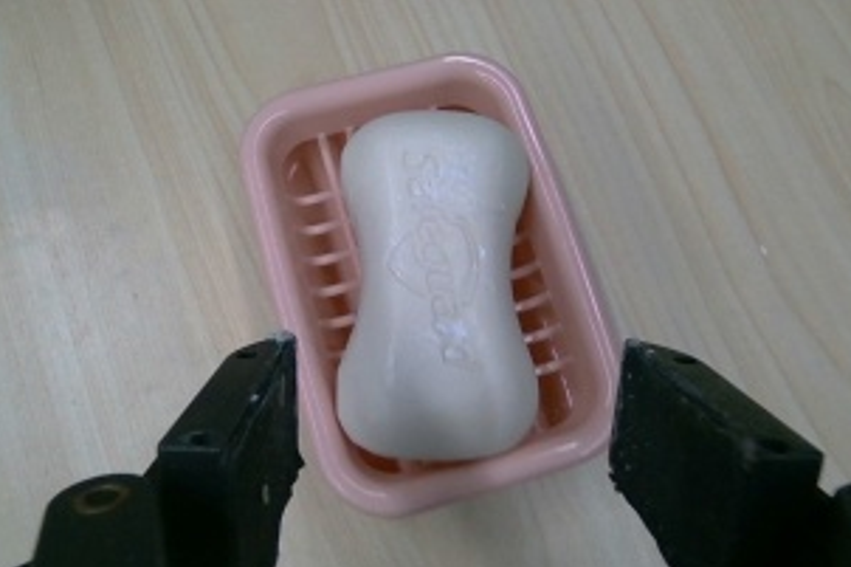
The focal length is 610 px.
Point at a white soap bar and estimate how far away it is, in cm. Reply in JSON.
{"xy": [435, 399], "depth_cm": 14.8}
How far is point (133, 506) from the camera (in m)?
0.062
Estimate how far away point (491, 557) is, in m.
0.185
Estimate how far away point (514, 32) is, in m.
0.216
